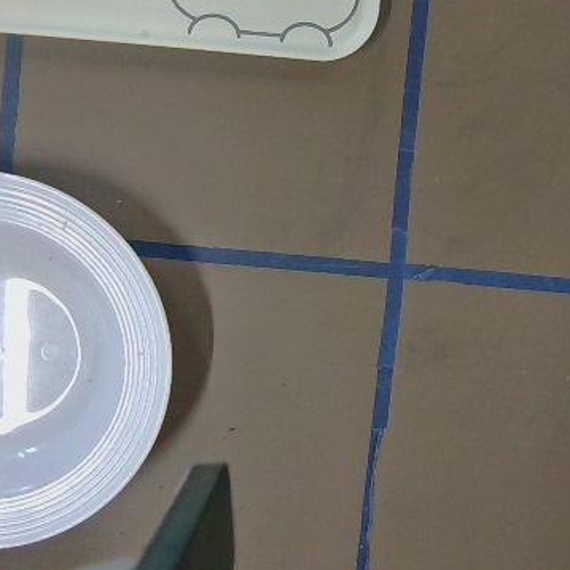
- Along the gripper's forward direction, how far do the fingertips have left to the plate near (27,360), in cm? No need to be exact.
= 29
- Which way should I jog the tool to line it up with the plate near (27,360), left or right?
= left
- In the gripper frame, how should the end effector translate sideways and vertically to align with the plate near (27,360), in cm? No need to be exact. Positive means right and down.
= [-24, 7]
